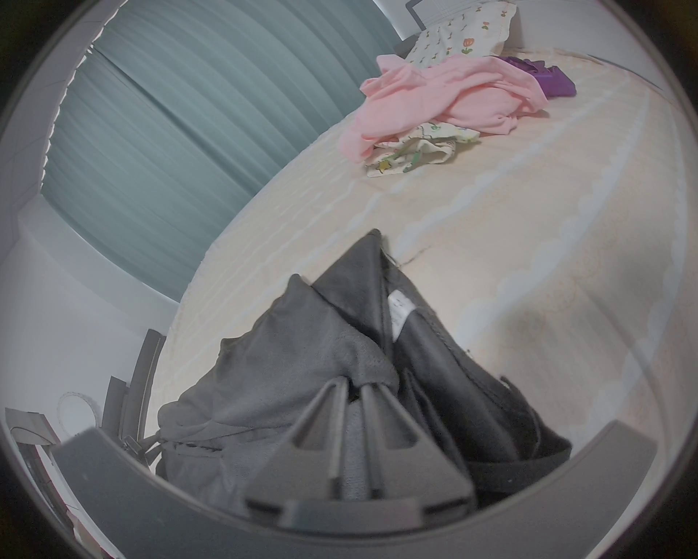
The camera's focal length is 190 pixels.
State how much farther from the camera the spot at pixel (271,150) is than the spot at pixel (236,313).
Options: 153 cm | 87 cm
87 cm
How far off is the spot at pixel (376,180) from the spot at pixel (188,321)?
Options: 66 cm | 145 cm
66 cm
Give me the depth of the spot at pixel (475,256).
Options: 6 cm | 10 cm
10 cm
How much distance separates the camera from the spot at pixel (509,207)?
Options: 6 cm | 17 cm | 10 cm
10 cm
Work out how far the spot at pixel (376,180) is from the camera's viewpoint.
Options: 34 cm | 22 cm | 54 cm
22 cm
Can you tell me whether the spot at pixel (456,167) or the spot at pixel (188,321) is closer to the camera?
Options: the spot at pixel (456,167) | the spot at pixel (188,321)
the spot at pixel (456,167)
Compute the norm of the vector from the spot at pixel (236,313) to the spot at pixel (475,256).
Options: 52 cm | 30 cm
30 cm
